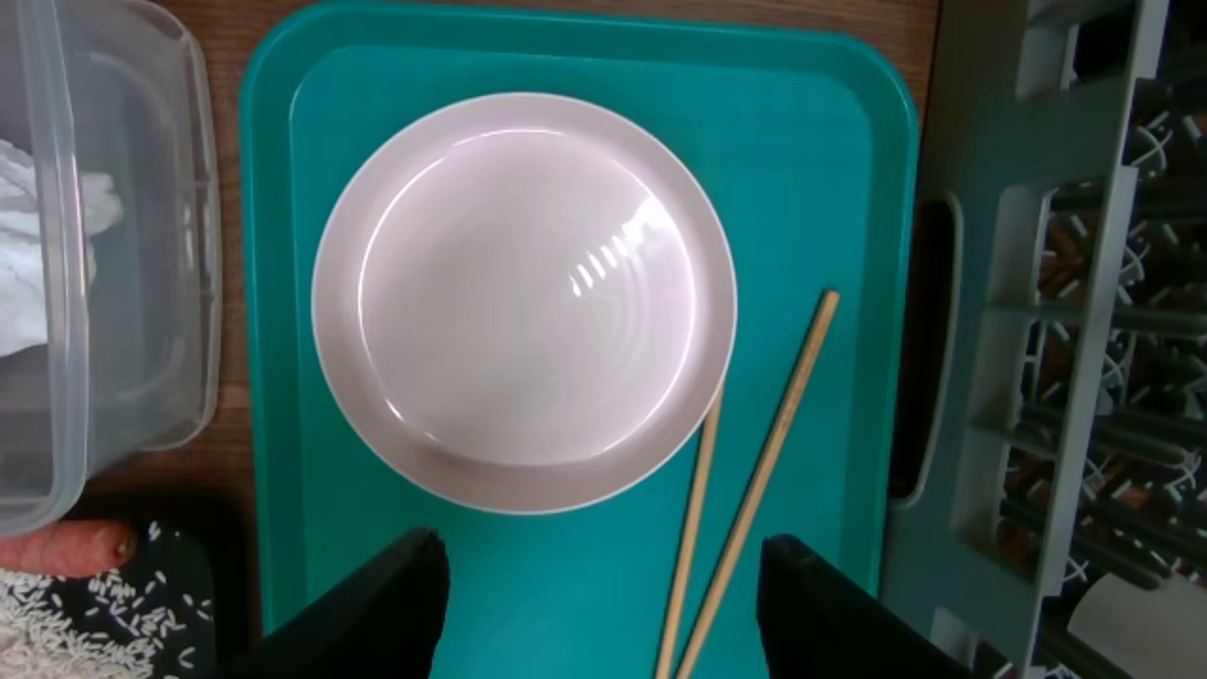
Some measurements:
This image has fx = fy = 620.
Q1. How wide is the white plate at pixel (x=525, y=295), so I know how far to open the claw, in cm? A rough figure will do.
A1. 18

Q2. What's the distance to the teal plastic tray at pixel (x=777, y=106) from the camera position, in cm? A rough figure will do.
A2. 29

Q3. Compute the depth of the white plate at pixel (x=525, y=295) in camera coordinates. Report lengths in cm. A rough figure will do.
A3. 28

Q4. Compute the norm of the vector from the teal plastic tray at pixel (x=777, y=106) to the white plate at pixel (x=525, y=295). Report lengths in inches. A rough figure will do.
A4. 6

